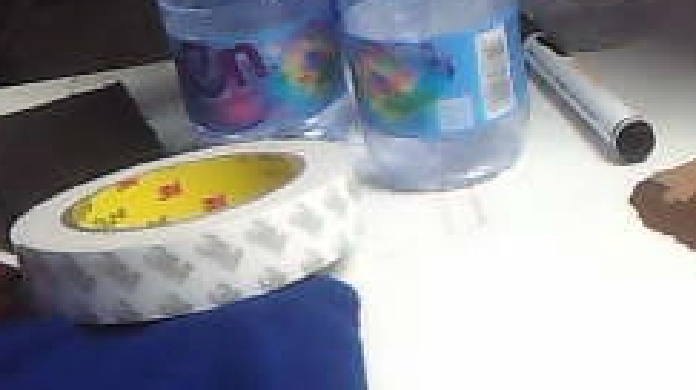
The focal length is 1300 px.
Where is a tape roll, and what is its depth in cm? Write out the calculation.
Pixel: (204, 230)
Opposite edges: (26, 274), (356, 191)
Apparent size = √((356 - 26)² + (274 - 191)²) = 340 px
Actual size ≈ 11.1 cm
Distance = focal length × actual size / apparent size = 1300 × 11.1 / 340 = 42.4 cm
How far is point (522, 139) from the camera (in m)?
0.51
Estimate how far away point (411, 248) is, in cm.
46.6
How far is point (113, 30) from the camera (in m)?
2.58
